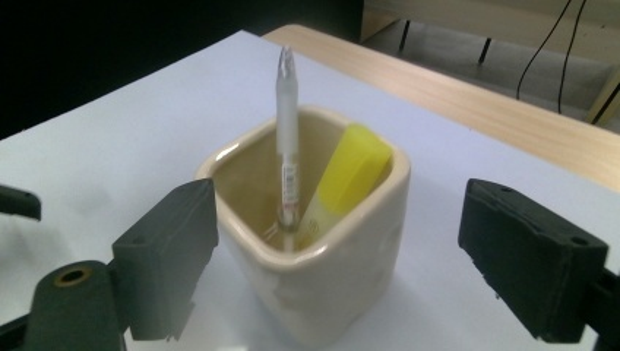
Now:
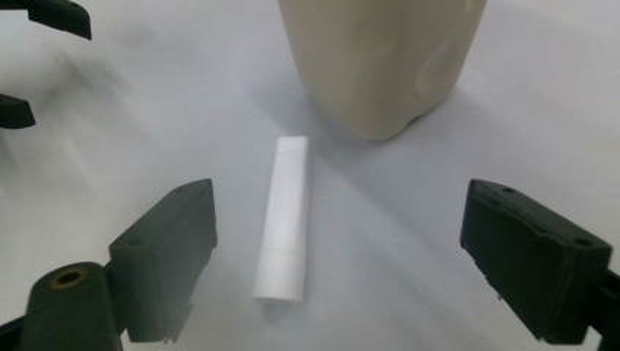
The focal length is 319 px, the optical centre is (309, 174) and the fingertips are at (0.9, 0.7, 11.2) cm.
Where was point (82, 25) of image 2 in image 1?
[33, 210]
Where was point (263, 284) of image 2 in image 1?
out of view
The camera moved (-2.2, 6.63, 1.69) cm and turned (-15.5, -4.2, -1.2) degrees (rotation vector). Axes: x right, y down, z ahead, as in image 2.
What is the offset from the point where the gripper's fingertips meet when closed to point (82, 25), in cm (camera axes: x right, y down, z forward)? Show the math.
Same point in image 1: (33, 210)
Lens distortion: small
With the camera's turn undone = (33, 210) rotated by (15.5, 4.2, 1.2) degrees = (70, 118)
Parallax in y = 118 - 25 = 93 px
Pixels from centre = 118 - 174 = -56 px
Depth = (focal length * move down - pixels from centre * move ahead) / parallax = (319 * 6.63 - (-56) * 1.69) / 93 = (2114.97 - (-94.64)) / 93 = 2209.61 / 93 = 23.8 cm
Right of the camera ≈ -17.2 cm
Down from the camera ≈ -11.2 cm
From the fingertips = (right, down, depth) - fingertips = (-17.2, -11.2, 23.8) - (0.9, 0.7, 11.2) = (-18.1, -11.9, 12.6) cm
Between the fingers? no
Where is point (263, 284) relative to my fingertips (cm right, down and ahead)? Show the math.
Same point in image 1: out of view, so can't triangulate
Depth by eye ≈ 14.2 cm
Right of the camera = (x - centre x) * depth / focal length = (263 - 309) * 14.2 / 319 = -2.0 cm
Down from the camera = (y - centre y) * depth / focal length = (284 - 174) * 14.2 / 319 = 4.9 cm
From the fingertips = (right, down, depth) - fingertips = (-2.0, 4.9, 14.2) - (0.9, 0.7, 11.2) = (-2.9, 4.2, 3.0) cm
Between the fingers? no
